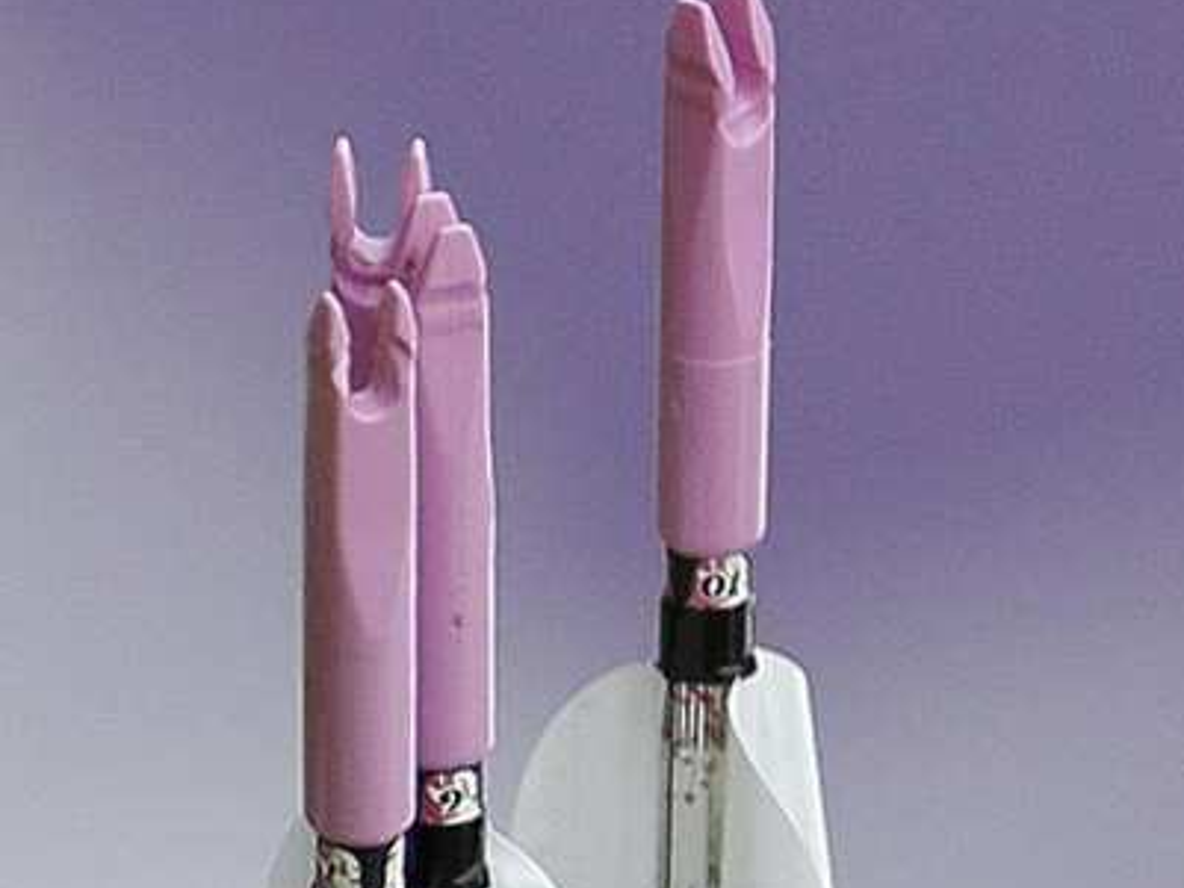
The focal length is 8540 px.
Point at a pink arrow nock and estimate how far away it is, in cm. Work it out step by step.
Location: (444, 432)
Endpoints: (411, 143), (476, 759)
Span in the image = √((476 − 411)² + (759 − 143)²) = 619 px
Actual span ≈ 3.6 cm
Depth = focal length × actual span / span in the image = 8540 × 3.6 / 619 = 49.7 cm
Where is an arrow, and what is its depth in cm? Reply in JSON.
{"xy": [450, 818], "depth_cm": 51.0}
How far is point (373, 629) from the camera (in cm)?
49.5
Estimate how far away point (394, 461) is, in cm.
49.0
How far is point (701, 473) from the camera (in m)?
0.531
